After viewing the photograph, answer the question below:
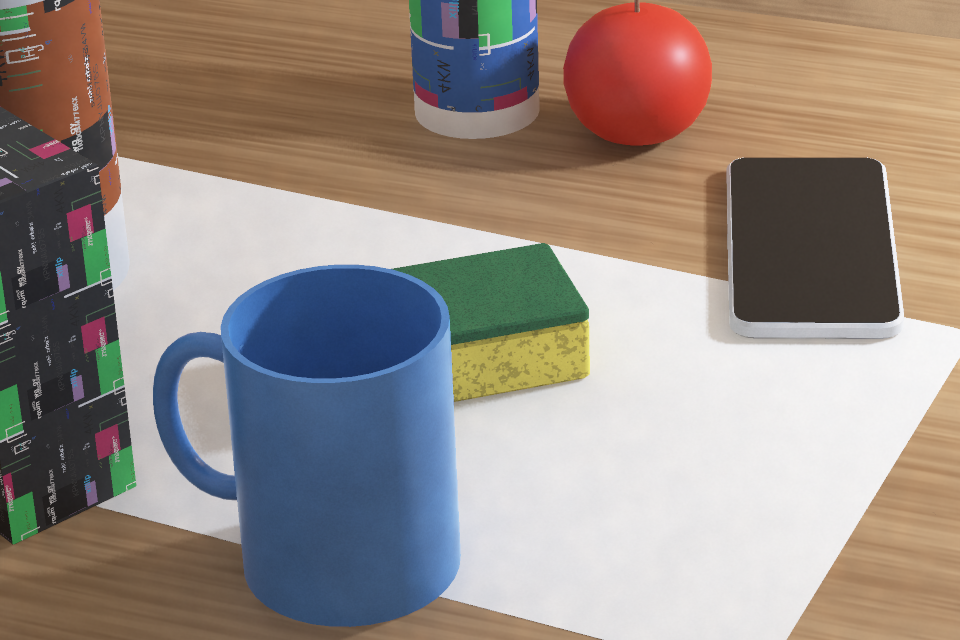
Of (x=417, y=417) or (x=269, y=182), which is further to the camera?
(x=269, y=182)

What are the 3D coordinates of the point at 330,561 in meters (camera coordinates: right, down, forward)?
(-0.057, 0.092, 1.047)

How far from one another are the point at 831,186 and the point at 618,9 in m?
0.141

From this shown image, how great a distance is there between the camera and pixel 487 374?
1.192 metres

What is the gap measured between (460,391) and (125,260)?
19.9 centimetres

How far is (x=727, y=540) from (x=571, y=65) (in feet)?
1.146

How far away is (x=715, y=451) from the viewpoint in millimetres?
1157

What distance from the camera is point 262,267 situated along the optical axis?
130.3cm

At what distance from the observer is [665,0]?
1612 millimetres

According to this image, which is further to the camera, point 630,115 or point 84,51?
point 630,115

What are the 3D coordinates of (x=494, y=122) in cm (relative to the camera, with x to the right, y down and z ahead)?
(0.7, -10.0, 140.5)

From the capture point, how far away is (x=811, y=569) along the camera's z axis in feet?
3.557

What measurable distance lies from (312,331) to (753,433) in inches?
7.97

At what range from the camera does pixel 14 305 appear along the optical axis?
3.509 feet

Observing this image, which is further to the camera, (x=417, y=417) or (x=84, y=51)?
(x=84, y=51)

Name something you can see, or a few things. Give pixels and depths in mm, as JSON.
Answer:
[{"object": "phone", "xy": [811, 249], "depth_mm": 1283}]

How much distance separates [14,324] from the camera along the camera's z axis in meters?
1.073

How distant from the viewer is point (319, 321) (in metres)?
1.088
